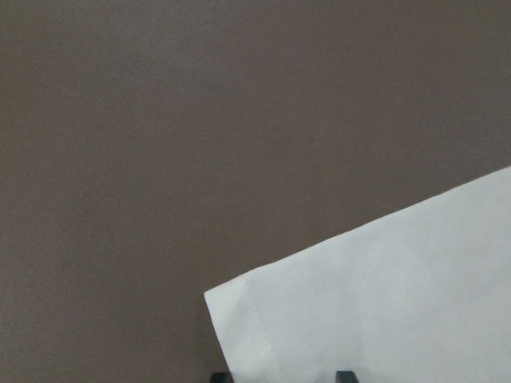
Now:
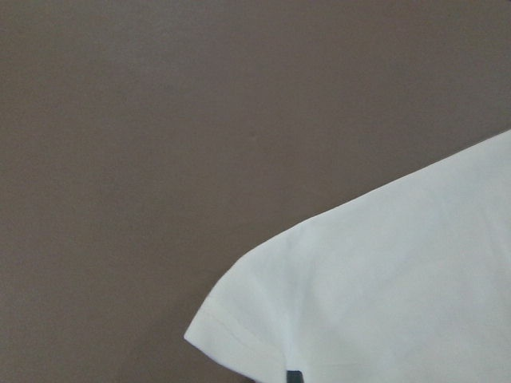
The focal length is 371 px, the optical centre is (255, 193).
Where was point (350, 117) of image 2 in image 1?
[422, 122]
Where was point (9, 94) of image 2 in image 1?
[29, 92]
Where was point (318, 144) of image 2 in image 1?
[387, 153]
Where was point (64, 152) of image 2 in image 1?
[93, 159]
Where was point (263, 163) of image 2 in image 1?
[323, 173]
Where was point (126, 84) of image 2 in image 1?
[163, 81]
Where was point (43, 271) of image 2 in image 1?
[69, 298]
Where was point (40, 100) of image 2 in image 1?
[65, 98]
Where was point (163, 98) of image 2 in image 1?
[206, 98]
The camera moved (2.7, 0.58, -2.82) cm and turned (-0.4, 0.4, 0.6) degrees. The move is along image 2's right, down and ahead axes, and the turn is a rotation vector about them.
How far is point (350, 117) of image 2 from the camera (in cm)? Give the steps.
In image 1: (422, 122)
Lens distortion: small
Without the rotation = (422, 122) rotated by (0.4, -0.4, -0.6) degrees = (418, 118)
Parallax in x = 418 - 350 = 68 px
Pixels from centre = 418 - 255 = 163 px
Depth = (focal length * move right - pixels from centre * move ahead) / parallax = (371 * 2.7 - 163 * (-2.82)) / 68 = (1001.7 - (-459.66)) / 68 = 1461.36 / 68 = 21.5 cm
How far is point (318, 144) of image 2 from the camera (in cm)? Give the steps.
In image 1: (387, 153)
Lens distortion: small
Without the rotation = (387, 153) rotated by (0.4, -0.4, -0.6) degrees = (384, 149)
Parallax in x = 384 - 318 = 66 px
Pixels from centre = 384 - 255 = 129 px
Depth = (focal length * move right - pixels from centre * move ahead) / parallax = (371 * 2.7 - 129 * (-2.82)) / 66 = (1001.7 - (-363.78)) / 66 = 1365.48 / 66 = 20.7 cm
